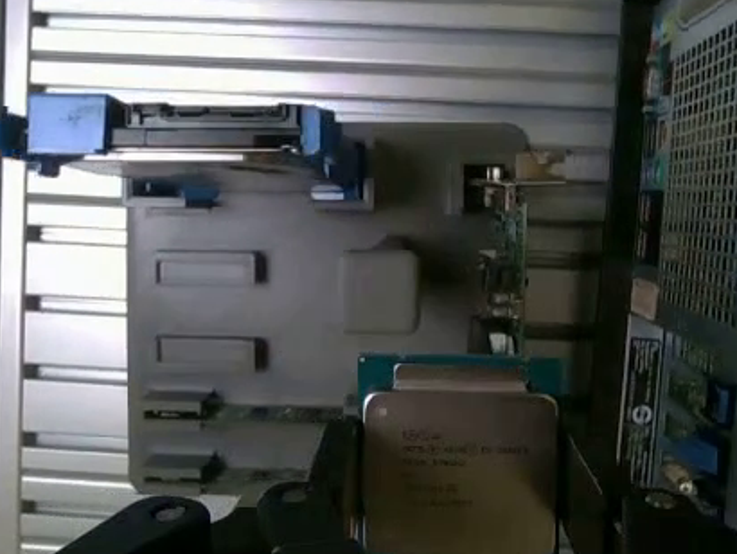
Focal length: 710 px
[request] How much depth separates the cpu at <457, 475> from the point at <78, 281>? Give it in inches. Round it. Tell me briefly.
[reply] About 10 inches further away.
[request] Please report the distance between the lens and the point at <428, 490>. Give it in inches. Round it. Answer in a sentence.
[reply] I'd say 6 inches.
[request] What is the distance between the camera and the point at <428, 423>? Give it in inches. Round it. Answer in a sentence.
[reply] I'd estimate 6 inches.
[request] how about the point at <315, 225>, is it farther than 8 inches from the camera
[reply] yes
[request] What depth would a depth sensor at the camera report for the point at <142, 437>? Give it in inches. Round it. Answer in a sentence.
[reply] Its depth is about 16 inches.
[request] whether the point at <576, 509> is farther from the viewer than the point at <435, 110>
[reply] no
